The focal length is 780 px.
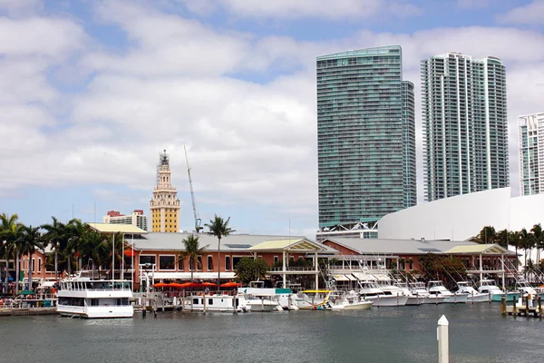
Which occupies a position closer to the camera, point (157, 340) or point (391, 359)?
point (391, 359)

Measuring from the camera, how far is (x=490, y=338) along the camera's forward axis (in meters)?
75.4

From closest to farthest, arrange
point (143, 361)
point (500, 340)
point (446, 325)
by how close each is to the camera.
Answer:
point (446, 325) → point (143, 361) → point (500, 340)

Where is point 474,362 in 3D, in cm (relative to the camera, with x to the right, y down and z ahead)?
(1557, 1390, 6006)

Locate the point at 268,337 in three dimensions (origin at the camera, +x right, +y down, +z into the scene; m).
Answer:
(-0.31, 15.34, 77.12)

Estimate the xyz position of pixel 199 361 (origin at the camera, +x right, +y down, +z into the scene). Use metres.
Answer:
(-5.82, 14.36, 62.34)

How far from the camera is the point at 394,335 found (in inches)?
3110

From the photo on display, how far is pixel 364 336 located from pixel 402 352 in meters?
12.0

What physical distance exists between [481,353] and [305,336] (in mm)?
19200

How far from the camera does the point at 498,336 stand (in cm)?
7756

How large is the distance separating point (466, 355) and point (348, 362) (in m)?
10.1

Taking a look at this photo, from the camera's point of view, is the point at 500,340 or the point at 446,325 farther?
the point at 500,340

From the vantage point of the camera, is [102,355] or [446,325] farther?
[102,355]

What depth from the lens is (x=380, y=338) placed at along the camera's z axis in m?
76.6

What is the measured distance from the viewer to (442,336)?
32938 mm

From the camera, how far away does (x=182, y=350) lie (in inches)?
2667

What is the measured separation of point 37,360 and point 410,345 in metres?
32.6

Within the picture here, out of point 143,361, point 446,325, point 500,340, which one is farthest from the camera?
point 500,340

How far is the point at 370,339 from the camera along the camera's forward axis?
75250 millimetres

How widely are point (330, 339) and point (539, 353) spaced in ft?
64.2

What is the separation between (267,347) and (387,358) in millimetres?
11857

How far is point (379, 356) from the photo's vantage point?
64.4 metres

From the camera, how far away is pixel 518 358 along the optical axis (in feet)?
206
